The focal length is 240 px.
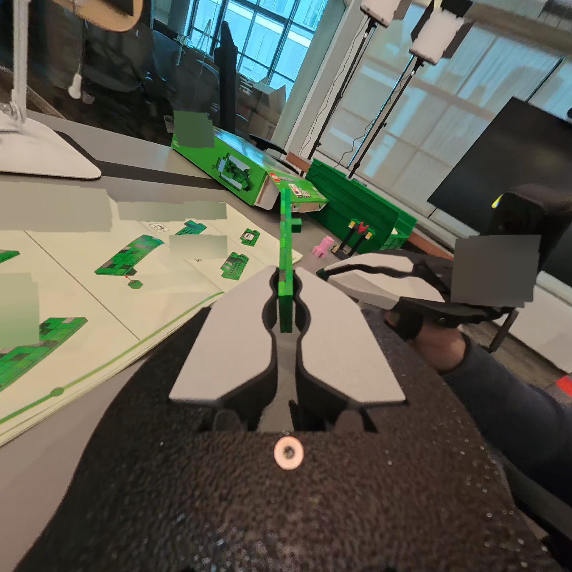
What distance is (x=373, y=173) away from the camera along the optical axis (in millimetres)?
3939

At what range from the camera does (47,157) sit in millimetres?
280

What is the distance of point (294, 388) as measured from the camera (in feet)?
0.651

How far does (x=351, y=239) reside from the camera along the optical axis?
2.017 ft

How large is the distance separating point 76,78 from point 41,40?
3841mm

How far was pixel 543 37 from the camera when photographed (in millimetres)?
2652

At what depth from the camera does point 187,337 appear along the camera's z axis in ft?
0.268

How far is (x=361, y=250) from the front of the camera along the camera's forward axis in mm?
604

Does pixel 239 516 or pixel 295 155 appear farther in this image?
pixel 295 155

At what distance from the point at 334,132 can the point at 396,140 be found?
1.006m

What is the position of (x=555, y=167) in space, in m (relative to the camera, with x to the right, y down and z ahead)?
(2.252, -0.991, 2.003)

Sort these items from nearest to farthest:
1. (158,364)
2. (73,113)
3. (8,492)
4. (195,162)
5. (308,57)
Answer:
(158,364) < (8,492) < (195,162) < (73,113) < (308,57)

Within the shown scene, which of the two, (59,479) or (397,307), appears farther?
(397,307)

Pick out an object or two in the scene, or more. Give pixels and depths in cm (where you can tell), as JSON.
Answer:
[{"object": "green plate assembly", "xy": [285, 247], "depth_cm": 12.4}, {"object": "small finished build", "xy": [356, 238]}]

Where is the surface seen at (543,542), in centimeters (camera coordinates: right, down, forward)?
(36.2, 36.0, 33.7)

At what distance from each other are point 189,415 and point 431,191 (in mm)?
4479

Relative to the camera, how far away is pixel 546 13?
7.393 feet

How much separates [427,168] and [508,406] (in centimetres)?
427.1
